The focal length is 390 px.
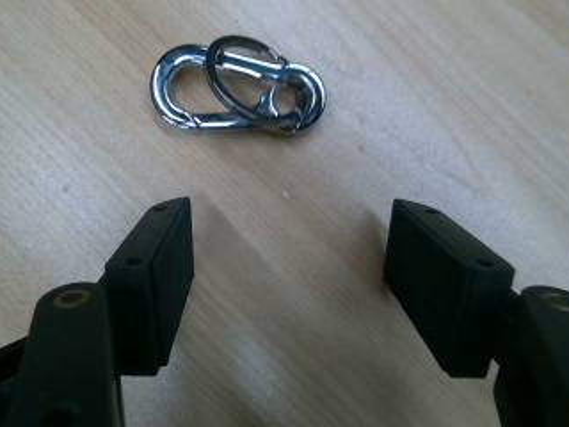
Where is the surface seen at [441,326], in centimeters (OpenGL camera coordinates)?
(3.0, -2.1, -7.5)

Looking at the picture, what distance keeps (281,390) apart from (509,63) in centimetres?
11.4

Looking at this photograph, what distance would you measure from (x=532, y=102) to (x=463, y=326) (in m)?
0.080

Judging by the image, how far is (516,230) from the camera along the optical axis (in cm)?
11.3

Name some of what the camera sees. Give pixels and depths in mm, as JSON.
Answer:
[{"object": "silver carabiner", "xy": [239, 84], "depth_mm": 112}]

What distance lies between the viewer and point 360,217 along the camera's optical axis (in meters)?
0.111

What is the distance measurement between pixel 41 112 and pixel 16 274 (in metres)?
0.047

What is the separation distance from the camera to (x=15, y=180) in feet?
0.349

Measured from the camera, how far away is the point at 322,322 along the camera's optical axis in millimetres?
107

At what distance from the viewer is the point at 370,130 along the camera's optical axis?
0.371 ft

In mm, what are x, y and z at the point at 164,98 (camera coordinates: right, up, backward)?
(-34, 32, -107)

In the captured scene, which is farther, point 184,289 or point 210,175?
point 210,175

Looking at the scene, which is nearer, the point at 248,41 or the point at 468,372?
the point at 468,372

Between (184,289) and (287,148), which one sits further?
(287,148)

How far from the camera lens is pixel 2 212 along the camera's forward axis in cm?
10.5

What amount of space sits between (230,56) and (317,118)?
3.0 cm

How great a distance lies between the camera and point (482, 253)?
72mm

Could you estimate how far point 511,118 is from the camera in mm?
116
